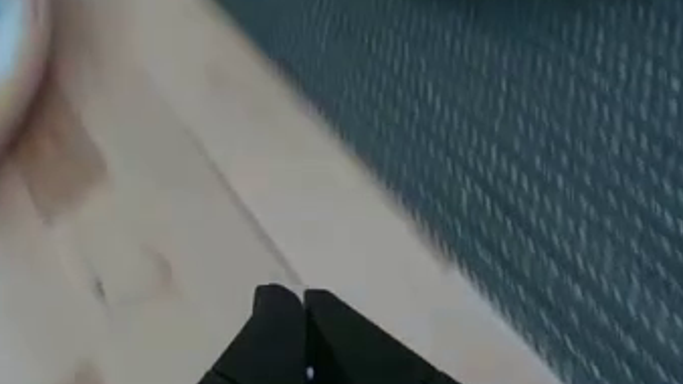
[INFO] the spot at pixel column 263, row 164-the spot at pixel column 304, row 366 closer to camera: spot at pixel column 304, row 366
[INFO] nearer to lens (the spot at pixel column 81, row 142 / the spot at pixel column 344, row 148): spot at pixel column 344, row 148
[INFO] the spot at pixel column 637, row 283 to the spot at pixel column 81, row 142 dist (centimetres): 25.0
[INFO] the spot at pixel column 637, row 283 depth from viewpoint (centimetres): 21.9
